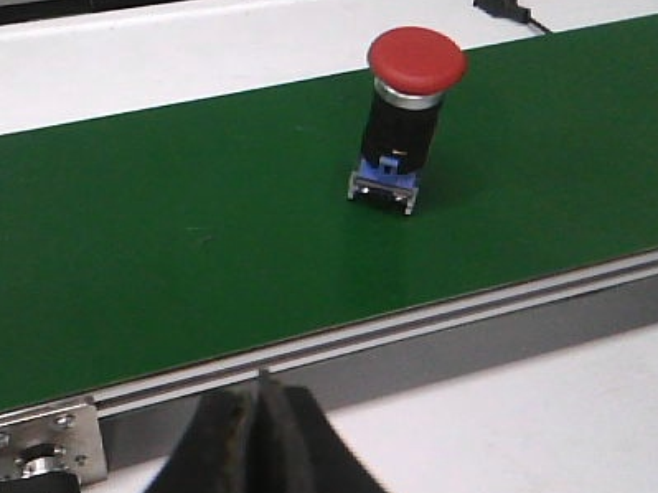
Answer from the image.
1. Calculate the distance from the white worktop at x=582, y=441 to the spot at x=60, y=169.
It comes to 10.6 in.
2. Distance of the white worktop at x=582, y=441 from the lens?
It's 15.0 in away.
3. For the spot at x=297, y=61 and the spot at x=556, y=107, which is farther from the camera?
I'd go with the spot at x=297, y=61.
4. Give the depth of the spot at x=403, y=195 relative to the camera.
13.9 in.
